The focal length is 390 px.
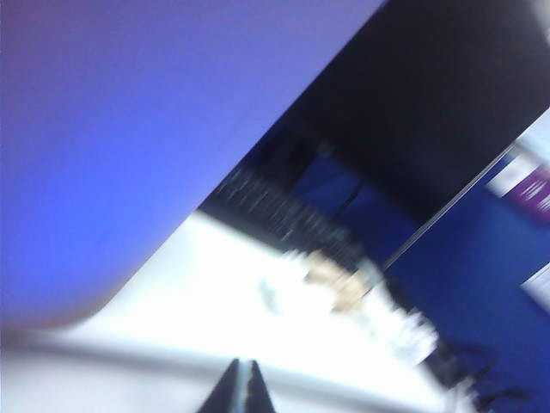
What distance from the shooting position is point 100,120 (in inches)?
6.18

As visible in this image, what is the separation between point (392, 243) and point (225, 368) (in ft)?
2.381

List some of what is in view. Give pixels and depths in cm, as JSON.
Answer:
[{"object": "keyboard", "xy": [275, 211], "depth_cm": 58.8}, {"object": "pink trash can", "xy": [130, 129], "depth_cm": 16.5}, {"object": "tan paper ball", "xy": [335, 279], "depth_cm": 52.9}, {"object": "counter", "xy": [216, 301], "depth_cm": 37.2}]

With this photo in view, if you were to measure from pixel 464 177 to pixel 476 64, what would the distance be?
21.3cm

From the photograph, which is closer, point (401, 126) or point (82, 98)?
point (82, 98)

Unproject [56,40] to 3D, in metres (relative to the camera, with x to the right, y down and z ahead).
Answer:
(-0.079, -0.059, 0.137)

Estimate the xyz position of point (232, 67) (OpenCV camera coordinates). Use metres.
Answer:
(-0.022, -0.061, 0.169)

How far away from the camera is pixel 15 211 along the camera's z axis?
168mm

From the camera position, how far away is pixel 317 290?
0.531 meters

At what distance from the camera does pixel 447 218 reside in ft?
3.200

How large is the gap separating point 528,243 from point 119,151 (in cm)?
88.7

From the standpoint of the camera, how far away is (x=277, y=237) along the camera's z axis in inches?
20.90

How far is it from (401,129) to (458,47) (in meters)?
0.139

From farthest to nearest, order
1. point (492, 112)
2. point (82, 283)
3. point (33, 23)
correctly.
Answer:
point (492, 112), point (82, 283), point (33, 23)

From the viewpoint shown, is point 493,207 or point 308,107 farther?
point 493,207

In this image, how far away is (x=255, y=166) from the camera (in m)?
0.659

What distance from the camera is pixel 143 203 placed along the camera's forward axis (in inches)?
7.73

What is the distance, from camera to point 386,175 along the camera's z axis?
0.682 m
